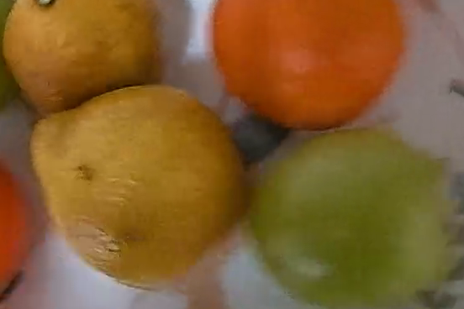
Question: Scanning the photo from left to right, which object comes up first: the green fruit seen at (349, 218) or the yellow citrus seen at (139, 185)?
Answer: The yellow citrus.

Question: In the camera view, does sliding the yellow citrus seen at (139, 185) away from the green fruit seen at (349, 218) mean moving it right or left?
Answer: Left.

